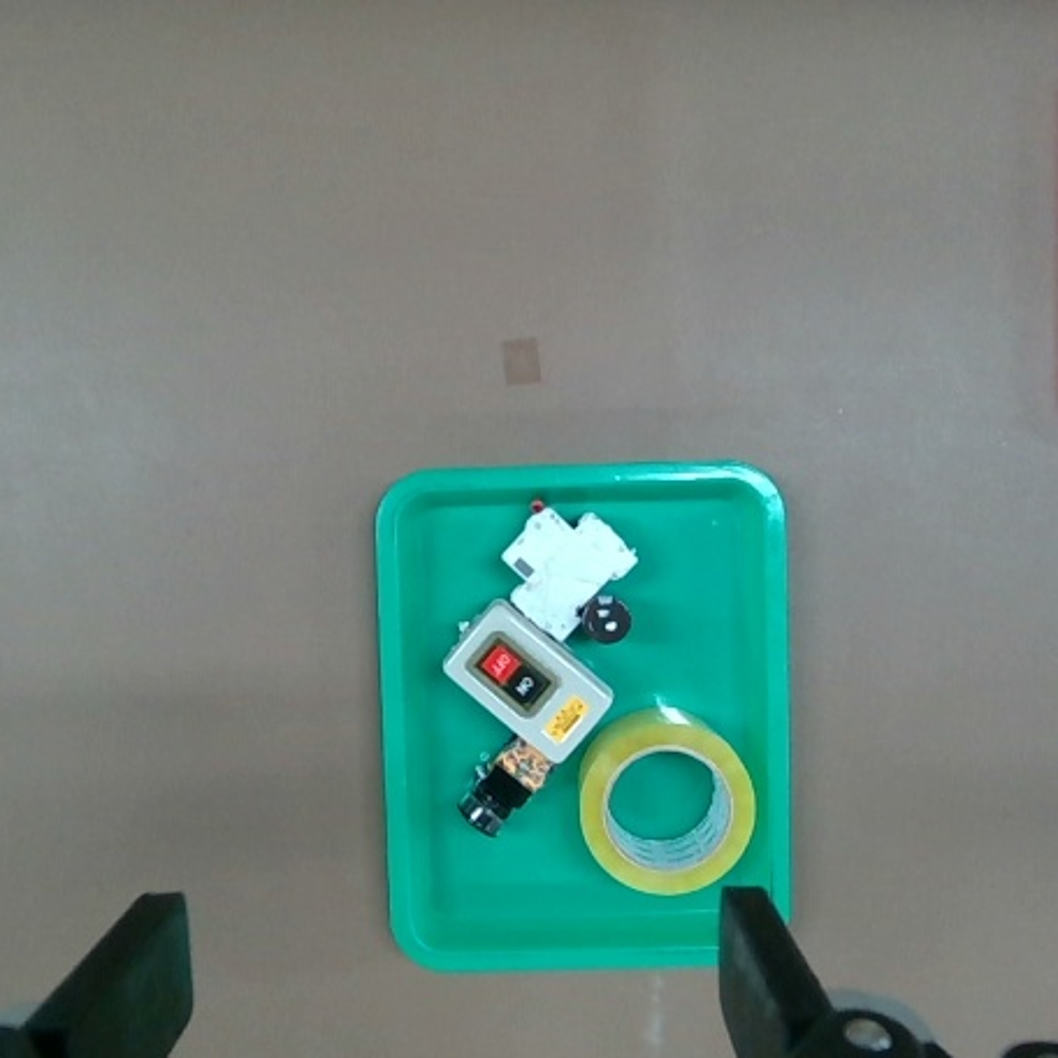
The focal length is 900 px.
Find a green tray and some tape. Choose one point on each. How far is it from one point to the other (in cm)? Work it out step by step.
Green tray: at (520, 899), depth ~ 61.8 cm
Tape: at (680, 864), depth ~ 57.7 cm
Difference across the image ~ 10.9 cm
Depth difference = 61.8 - 57.7 = 4.1 cm
Total distance = sqrt(difference across the image**2 + depth difference**2) = sqrt(10.9**2 + 4.1**2) = 11.6 cm
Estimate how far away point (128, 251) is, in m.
0.600
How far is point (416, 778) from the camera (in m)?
0.597
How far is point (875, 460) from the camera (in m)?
0.599
